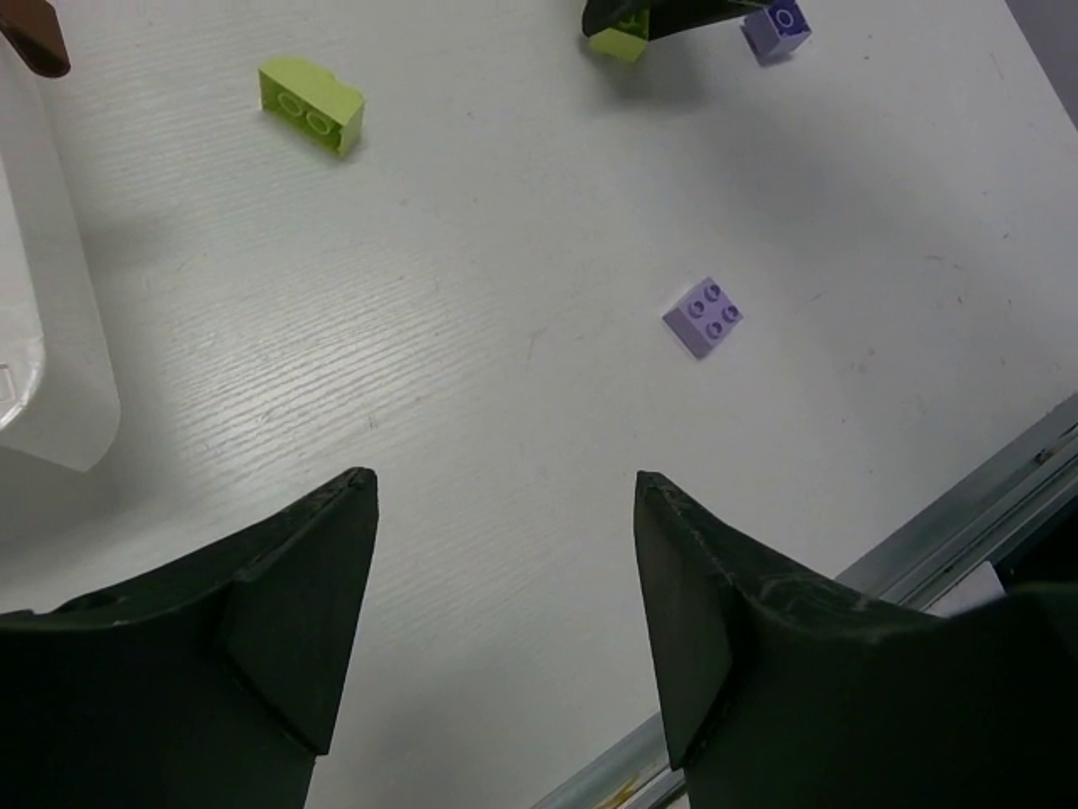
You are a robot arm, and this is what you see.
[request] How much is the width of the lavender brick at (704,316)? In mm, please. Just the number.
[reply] 36
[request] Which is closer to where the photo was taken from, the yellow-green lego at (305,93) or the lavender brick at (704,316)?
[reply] yellow-green lego
